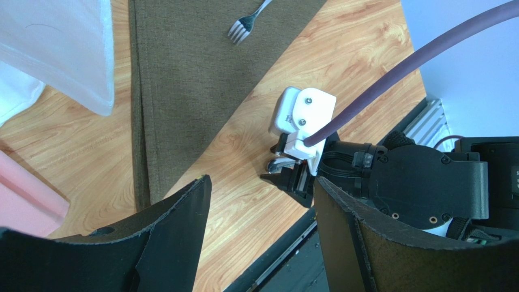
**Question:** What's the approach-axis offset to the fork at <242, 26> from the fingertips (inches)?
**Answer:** 10.8 in

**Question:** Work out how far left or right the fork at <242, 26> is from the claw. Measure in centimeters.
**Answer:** 3.0 cm to the left

